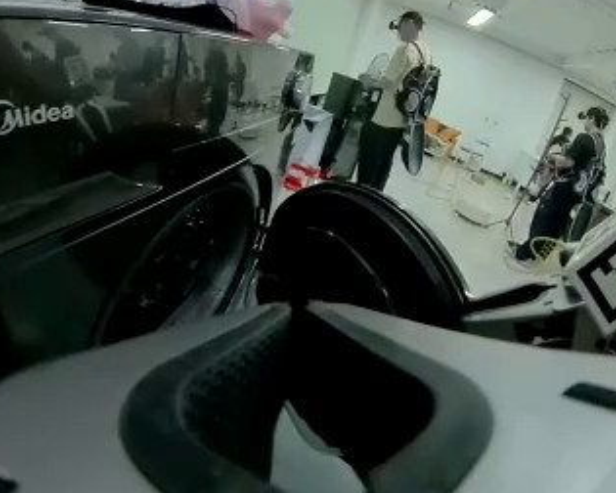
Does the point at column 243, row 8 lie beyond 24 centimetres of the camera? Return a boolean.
True
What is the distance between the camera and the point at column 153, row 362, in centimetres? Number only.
7.1
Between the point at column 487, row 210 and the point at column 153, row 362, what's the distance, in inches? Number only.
148.6
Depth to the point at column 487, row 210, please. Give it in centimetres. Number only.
316.5
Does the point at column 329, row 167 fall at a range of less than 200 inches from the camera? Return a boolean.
True
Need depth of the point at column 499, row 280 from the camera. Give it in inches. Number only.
91.3
